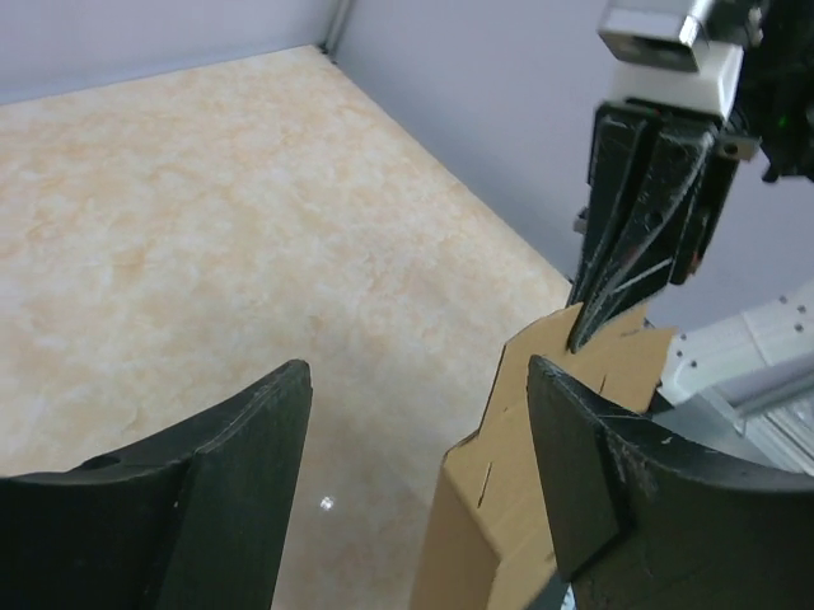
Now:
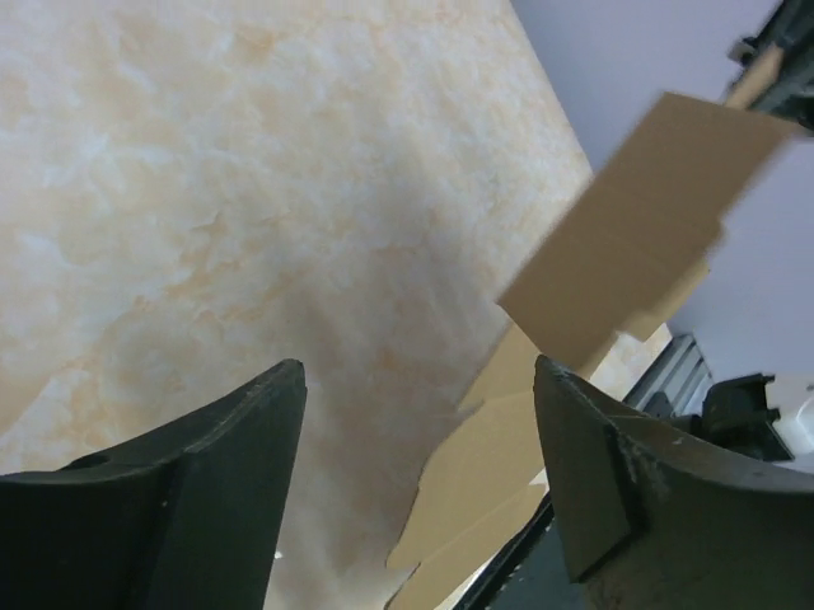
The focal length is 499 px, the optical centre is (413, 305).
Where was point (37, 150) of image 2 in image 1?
out of view
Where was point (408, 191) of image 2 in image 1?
[289, 312]
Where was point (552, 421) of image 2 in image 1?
on the gripper
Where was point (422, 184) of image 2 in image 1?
[301, 300]
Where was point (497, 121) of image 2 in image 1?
[362, 203]
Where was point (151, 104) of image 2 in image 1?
[67, 356]
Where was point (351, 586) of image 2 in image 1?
out of view
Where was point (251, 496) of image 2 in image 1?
on the gripper
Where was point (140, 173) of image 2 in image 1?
[73, 410]
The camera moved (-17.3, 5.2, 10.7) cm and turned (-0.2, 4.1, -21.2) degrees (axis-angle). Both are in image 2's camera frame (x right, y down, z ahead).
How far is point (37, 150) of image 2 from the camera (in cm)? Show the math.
Match in image 1: out of view, so can't triangulate
Depth ~ 26.7 cm
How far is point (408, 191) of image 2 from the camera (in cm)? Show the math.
Match in image 1: (289, 312)
Lens distortion: small
With the camera's turn undone = (289, 312) rotated by (0.2, -4.1, 21.2) degrees = (257, 258)
Parallax in x = 257 - 408 = -151 px
Pixels from centre = 257 - 413 = -156 px
Depth = (focal length * move right - pixels from centre * move ahead) / parallax = (499 * (-17.3) - (-156) * 10.7) / (-151) = (-8632.7 - (-1669.2)) / (-151) = -6963.5 / (-151) = 46.1 cm
